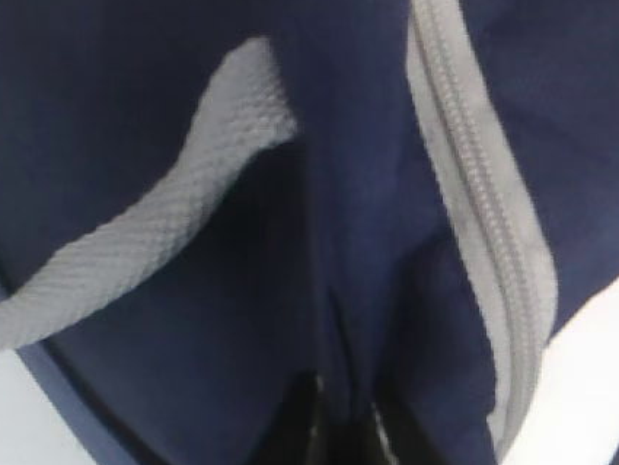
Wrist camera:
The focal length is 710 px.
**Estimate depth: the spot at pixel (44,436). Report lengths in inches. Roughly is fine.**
Approximately 13 in.

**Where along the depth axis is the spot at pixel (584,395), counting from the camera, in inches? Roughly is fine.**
Approximately 14 in.

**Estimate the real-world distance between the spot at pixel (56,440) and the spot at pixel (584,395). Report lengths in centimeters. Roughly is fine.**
Approximately 25 cm.

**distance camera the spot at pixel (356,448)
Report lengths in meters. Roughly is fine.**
Approximately 0.10 m.

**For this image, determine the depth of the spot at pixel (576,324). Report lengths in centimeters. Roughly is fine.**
Approximately 36 cm.

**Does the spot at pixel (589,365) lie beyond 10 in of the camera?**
Yes.

